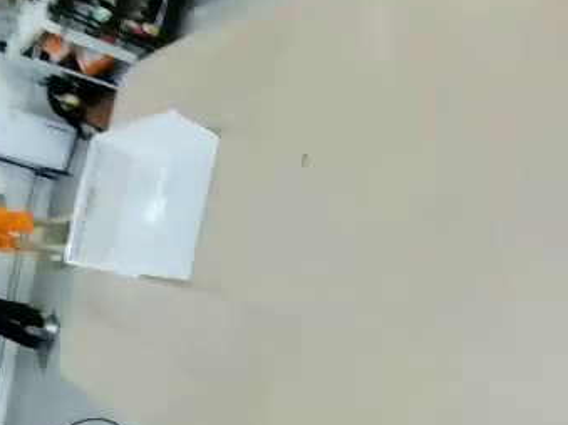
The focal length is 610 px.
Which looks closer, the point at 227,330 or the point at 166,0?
the point at 227,330

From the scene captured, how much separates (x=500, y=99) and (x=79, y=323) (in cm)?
79.2

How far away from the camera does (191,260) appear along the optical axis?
0.748 m

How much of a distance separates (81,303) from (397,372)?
693 mm

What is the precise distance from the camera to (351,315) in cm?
51.9

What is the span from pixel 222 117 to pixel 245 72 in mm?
66

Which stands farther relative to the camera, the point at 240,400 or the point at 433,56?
the point at 240,400

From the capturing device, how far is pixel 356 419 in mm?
481

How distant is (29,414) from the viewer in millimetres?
3411

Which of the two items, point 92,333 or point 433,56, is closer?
point 433,56

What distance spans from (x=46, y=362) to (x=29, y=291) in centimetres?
82.9

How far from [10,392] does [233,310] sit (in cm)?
383.1

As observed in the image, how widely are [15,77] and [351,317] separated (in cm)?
418.3

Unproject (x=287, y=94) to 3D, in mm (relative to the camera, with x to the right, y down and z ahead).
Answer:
(6, -133, 680)

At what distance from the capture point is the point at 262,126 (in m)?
0.700

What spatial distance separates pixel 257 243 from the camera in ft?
2.134

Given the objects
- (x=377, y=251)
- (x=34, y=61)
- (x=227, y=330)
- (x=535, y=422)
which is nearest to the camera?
(x=535, y=422)

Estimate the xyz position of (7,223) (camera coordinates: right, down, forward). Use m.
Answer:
(-1.697, 0.038, 3.498)

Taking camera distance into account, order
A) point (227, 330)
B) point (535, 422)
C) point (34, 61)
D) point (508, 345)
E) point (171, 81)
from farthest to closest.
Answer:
point (34, 61) → point (171, 81) → point (227, 330) → point (508, 345) → point (535, 422)

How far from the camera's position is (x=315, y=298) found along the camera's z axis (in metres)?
0.559

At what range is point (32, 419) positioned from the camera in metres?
3.357

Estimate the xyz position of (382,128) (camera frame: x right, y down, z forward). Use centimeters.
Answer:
(9.1, -7.8, 54.9)

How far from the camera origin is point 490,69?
47.1cm
